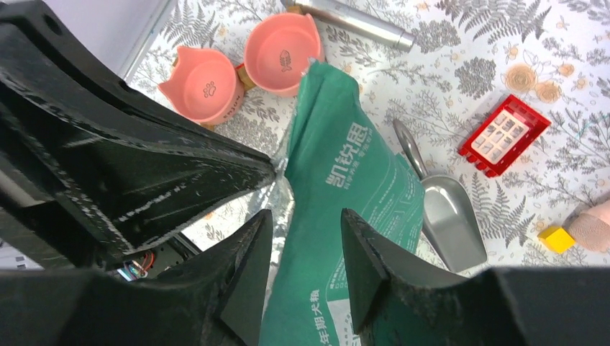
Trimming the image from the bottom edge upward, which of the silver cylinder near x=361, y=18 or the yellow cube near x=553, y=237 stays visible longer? The silver cylinder.
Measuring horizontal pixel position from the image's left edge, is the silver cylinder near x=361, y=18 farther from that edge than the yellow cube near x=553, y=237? No.
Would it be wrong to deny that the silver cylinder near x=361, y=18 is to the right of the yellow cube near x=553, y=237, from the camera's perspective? No.
